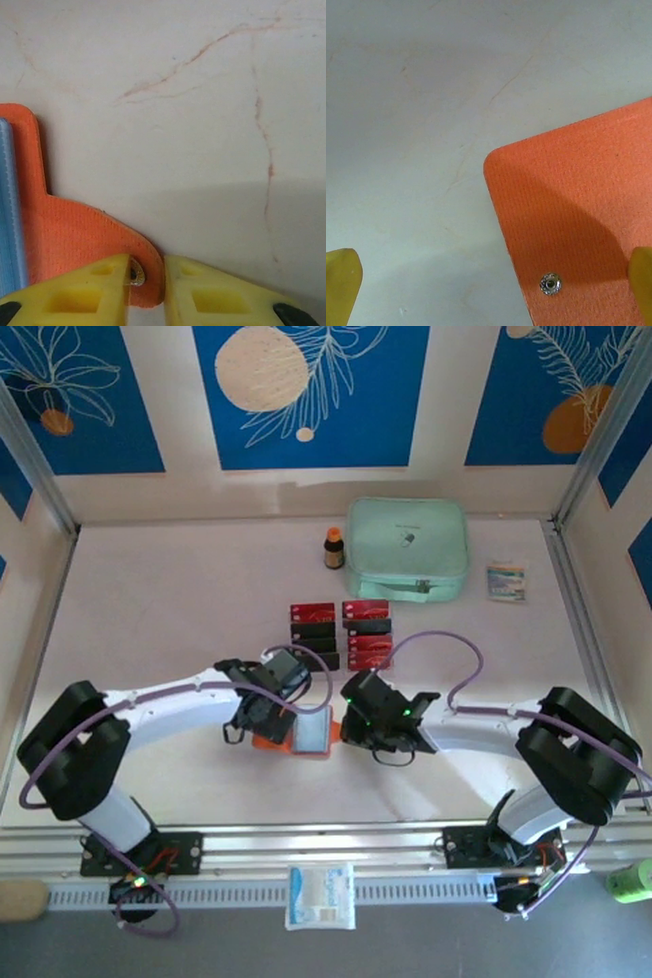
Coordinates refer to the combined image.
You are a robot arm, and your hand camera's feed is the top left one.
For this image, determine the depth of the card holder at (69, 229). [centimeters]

10.0 centimeters

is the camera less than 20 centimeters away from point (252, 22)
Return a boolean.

true

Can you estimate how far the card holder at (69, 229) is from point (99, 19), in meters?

0.065 meters

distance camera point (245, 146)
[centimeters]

8.0 centimeters

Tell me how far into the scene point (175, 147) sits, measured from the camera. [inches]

3.4 inches

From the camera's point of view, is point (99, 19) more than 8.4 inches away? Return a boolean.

false

